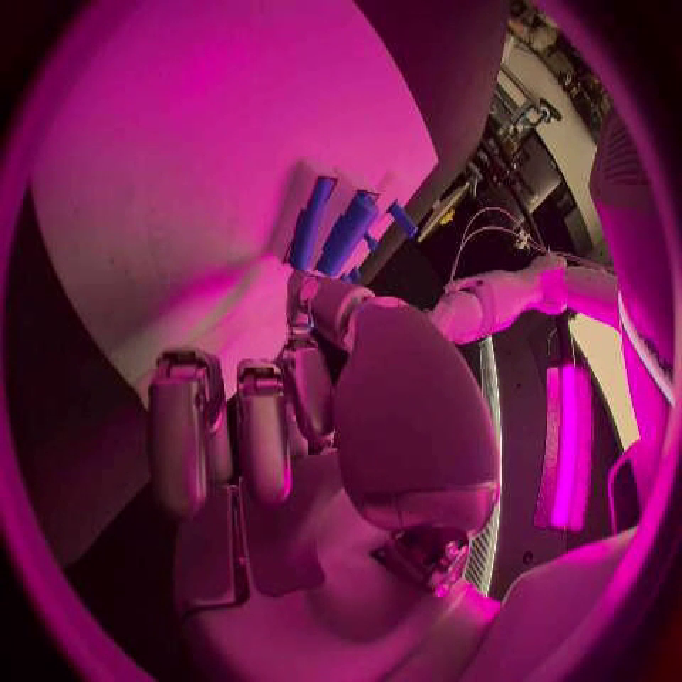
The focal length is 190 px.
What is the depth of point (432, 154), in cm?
19.8
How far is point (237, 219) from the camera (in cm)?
8.3
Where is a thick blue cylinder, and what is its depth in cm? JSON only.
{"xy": [361, 212], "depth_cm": 12.0}
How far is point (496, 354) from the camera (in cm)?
195.0
